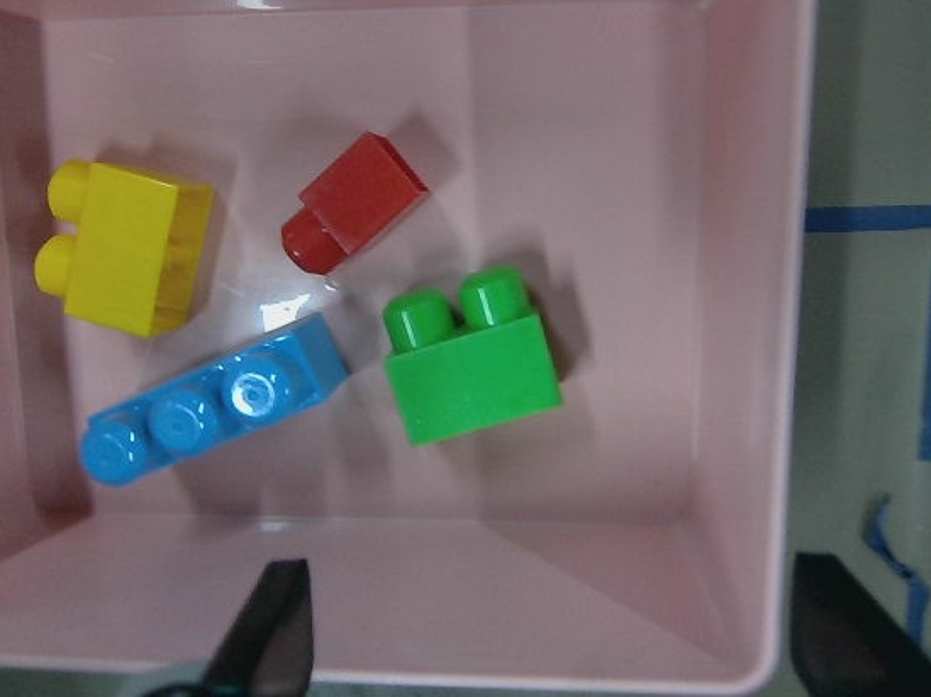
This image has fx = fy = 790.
Input: remaining end effector advance to the box at x=580, y=53, in centimeters?
Output: 17.6 cm
Input: How far does the box at x=580, y=53 sit to either side of the jaws, in centimeters?
Output: right 2.5 cm
Input: Would the jaws have to travel up or down in the wrist-cam image to be aimed directly at the box at x=580, y=53?
Output: up
